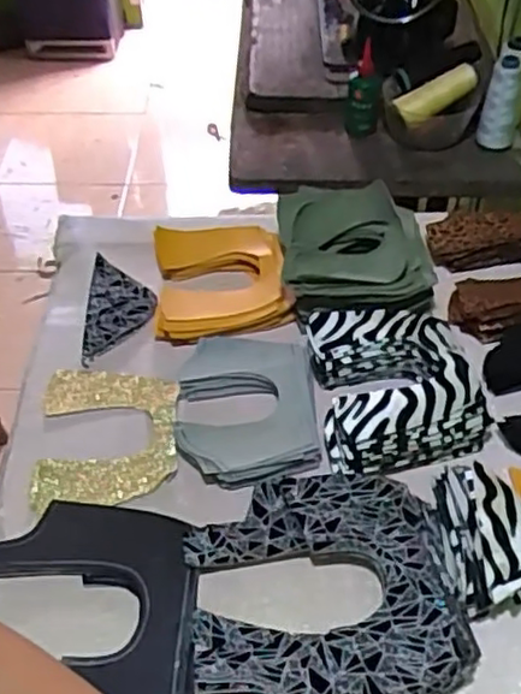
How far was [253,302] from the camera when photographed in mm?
788

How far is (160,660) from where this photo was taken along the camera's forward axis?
57.6cm

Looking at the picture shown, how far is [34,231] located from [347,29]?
1206 millimetres

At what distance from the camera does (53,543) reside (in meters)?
0.604

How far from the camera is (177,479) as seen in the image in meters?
0.660

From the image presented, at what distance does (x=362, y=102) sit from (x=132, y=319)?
1.503 ft

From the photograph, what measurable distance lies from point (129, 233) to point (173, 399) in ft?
0.852

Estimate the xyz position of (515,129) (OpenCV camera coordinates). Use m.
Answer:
(0.323, -0.276, 0.993)

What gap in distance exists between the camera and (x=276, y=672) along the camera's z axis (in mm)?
518

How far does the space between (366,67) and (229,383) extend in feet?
1.697

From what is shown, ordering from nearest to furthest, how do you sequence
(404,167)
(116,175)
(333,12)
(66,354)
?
1. (66,354)
2. (404,167)
3. (333,12)
4. (116,175)

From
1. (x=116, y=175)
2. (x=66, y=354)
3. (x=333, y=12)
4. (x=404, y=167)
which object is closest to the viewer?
(x=66, y=354)

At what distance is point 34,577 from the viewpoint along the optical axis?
0.592 meters

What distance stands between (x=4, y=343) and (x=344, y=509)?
51.98 inches

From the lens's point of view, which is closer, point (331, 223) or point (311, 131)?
point (331, 223)

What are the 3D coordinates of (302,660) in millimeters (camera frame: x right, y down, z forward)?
(29, 213, 523)

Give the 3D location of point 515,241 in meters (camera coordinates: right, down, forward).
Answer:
(0.269, -0.111, 0.821)

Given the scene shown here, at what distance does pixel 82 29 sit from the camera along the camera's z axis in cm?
259.5

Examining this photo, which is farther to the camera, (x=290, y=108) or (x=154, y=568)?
(x=290, y=108)

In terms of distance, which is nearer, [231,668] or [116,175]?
[231,668]

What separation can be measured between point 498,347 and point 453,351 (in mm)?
67

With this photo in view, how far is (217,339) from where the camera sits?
75.0cm

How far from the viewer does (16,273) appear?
6.333 ft
